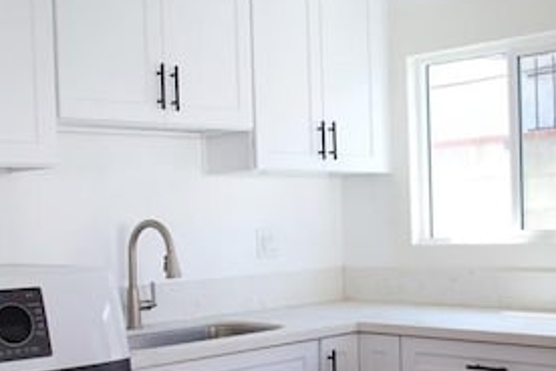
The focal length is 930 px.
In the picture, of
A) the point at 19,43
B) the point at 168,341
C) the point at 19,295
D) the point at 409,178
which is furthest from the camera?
the point at 409,178

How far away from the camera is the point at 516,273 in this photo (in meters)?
3.55

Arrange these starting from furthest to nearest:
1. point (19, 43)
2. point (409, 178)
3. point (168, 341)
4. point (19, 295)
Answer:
point (409, 178) > point (168, 341) > point (19, 43) > point (19, 295)

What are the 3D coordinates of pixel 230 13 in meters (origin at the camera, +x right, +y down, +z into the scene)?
(-0.17, -0.61, 3.39)

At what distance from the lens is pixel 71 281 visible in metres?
2.37

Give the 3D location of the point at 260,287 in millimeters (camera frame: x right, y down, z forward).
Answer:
(-69, 416, 3797)

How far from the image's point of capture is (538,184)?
3628 mm

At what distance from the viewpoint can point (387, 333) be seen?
320 centimetres

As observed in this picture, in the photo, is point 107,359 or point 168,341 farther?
point 168,341

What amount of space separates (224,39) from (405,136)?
100 cm

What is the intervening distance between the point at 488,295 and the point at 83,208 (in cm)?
159

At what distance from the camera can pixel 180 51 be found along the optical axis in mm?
3220

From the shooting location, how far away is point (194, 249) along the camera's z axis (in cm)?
357

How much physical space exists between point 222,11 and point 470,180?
1259 millimetres

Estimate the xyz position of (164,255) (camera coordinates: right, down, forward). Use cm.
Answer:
(-42, 26, 346)

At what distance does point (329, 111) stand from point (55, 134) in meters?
1.22

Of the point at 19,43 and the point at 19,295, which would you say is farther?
the point at 19,43

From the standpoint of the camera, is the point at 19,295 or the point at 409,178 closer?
the point at 19,295

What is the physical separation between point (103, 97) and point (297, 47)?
2.97 ft

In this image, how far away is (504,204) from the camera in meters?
3.74

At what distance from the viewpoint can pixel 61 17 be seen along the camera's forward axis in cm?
292

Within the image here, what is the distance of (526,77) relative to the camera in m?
3.67

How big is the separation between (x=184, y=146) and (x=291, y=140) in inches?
15.9
